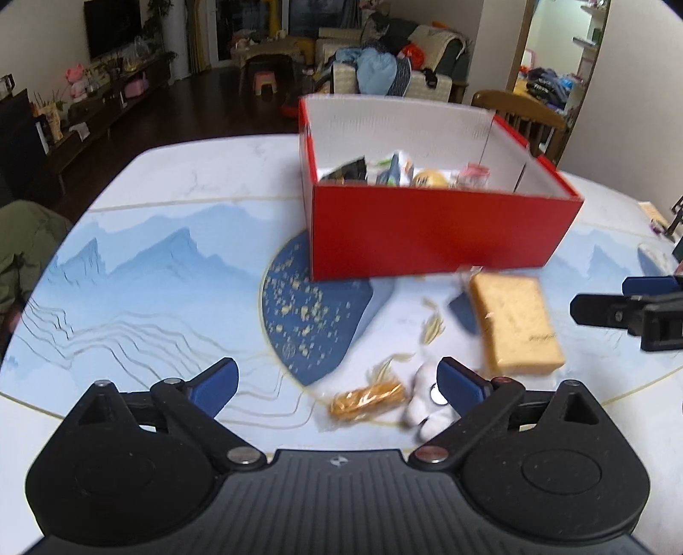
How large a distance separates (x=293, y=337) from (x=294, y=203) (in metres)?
0.18

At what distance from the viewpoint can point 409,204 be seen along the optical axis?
23.5 cm

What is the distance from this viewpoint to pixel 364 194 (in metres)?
0.22

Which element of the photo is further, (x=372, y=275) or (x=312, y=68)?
(x=312, y=68)

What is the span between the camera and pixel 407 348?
263 millimetres

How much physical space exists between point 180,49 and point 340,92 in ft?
10.96

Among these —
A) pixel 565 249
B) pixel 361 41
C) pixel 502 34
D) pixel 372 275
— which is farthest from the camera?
pixel 361 41

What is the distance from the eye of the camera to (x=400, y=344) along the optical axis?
0.869 feet

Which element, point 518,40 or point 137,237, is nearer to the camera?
point 137,237

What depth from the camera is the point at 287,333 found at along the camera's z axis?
0.27 metres

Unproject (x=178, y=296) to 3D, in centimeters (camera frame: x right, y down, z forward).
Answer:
(-15.3, 1.2, 28.1)

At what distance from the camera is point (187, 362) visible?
0.24 m

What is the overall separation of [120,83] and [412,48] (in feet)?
9.17

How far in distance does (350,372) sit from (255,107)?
2853 mm

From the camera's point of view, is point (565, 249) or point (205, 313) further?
point (565, 249)

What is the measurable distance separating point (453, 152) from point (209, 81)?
398.2 cm

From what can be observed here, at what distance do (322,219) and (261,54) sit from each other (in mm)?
3227

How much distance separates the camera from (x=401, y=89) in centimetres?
151.3

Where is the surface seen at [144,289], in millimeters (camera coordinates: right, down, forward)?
(-196, 5, 283)

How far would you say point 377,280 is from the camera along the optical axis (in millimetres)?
308

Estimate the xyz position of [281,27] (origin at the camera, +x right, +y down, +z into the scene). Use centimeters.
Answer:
(-76.8, -355.7, 330.9)

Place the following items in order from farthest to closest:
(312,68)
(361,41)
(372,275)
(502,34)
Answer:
(361,41) > (312,68) > (502,34) > (372,275)

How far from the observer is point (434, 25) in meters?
1.74
